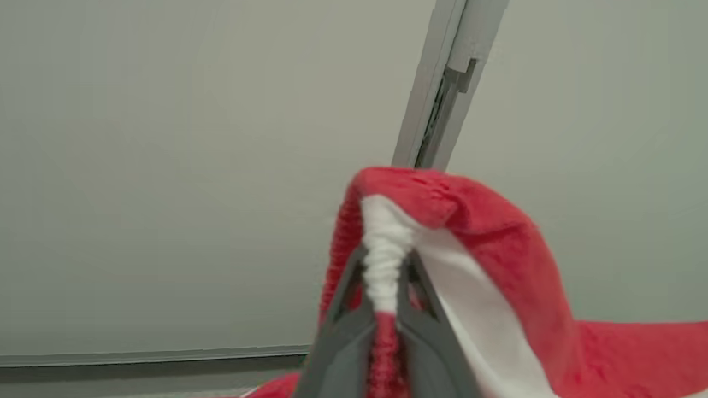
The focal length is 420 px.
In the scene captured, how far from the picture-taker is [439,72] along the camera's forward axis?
0.440 meters

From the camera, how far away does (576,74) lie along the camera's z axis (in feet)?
1.530

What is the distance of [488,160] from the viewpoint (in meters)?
0.508

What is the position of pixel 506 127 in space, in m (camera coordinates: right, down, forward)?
(0.182, -0.085, 0.489)

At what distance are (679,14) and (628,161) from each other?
19.3 centimetres

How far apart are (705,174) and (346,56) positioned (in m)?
0.591

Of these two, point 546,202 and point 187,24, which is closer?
point 187,24

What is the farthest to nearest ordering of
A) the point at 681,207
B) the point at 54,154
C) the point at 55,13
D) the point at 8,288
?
1. the point at 681,207
2. the point at 8,288
3. the point at 54,154
4. the point at 55,13

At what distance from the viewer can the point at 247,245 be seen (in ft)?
1.671

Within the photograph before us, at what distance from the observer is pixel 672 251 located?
2.267ft

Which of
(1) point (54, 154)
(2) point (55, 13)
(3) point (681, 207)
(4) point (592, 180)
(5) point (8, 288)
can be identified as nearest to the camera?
(2) point (55, 13)

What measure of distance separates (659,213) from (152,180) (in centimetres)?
72.0

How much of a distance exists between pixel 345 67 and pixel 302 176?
127 mm

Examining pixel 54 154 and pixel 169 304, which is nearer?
pixel 54 154

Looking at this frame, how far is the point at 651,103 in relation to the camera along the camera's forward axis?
507mm

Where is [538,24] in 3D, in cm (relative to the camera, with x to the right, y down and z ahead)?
(19.1, -18.2, 42.7)

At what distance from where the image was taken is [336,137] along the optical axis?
18.00 inches

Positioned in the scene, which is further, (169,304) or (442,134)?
(169,304)

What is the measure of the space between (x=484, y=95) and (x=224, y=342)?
0.469 m

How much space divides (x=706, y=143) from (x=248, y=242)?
0.655m

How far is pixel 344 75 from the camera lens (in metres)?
0.424

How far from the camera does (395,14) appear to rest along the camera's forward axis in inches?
15.84

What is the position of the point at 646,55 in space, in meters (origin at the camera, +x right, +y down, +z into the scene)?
(0.344, -0.170, 0.468)
